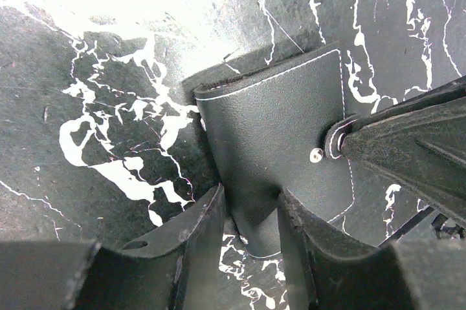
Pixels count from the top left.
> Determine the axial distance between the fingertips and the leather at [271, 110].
17 mm
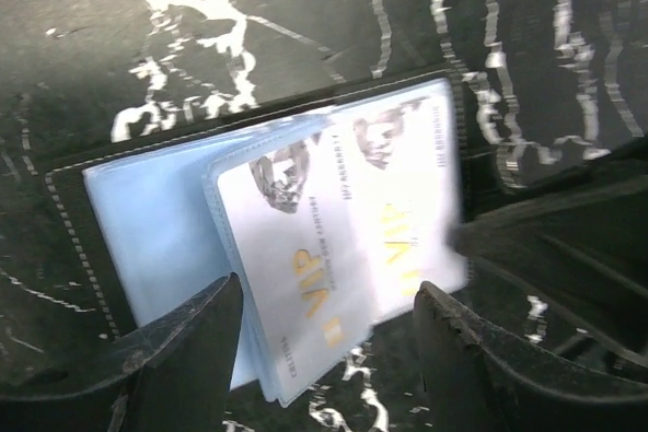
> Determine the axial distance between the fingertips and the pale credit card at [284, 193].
30 mm
